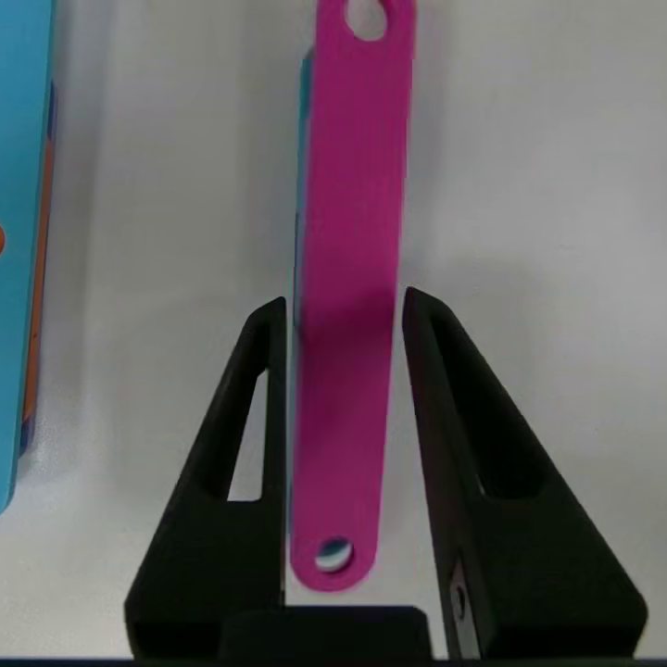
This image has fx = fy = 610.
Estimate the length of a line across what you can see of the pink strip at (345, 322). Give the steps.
Real size ≈ 13.3 cm
Edges: (327, 590), (364, 41)
Size in the image = √((364 - 327)² + (590 - 41)²) = 550 px
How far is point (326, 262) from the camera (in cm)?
15.1
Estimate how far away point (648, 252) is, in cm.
14.7
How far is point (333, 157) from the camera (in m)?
0.137
